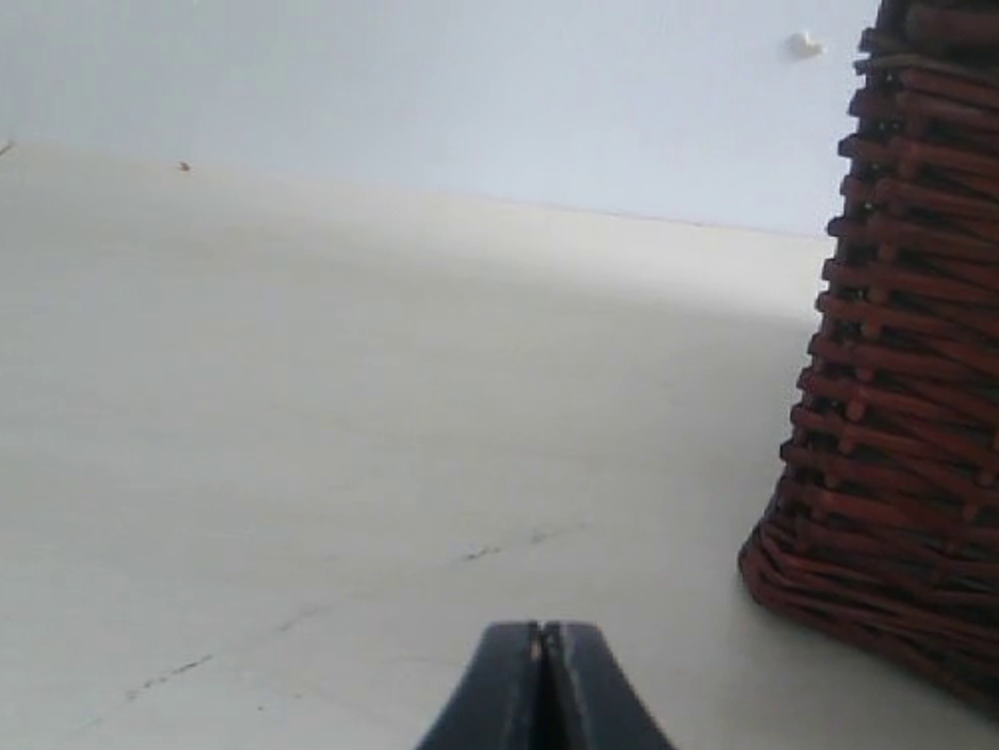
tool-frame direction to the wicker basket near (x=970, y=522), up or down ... down
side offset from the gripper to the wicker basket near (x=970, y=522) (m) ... right 0.119
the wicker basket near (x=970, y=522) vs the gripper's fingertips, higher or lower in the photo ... higher
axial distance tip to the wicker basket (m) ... 0.150
